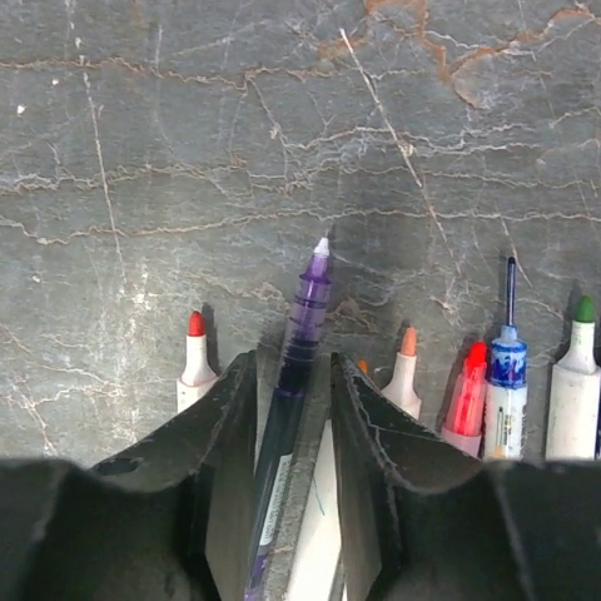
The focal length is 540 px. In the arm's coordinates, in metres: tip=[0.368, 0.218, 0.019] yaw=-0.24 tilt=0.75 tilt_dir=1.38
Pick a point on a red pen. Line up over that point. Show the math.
Red pen: at (463, 426)
Where the gripper would land: (295, 358)
Offset right in the picture: about 0.047 m
Offset up in the picture: about -0.018 m
Picture right, in the arm's axes = (cos(yaw), sin(yaw)) = (cos(-0.24), sin(-0.24)) = (0.971, -0.238)
Picture up, in the arm's axes = (-sin(yaw), cos(yaw)) = (0.238, 0.971)
Move = offset right * picture right + offset up * picture up = 0.047 * (0.971, -0.238) + (-0.018) * (0.238, 0.971) = (0.041, -0.029) m
New position = tip + move = (0.368, 0.218) + (0.041, -0.029) = (0.409, 0.189) m
Distance to move = sqrt(0.041^2 + (-0.029)^2) = 0.050 m
Lined up to begin with (within 0.02 m)? 0.050 >= 0.02, so no
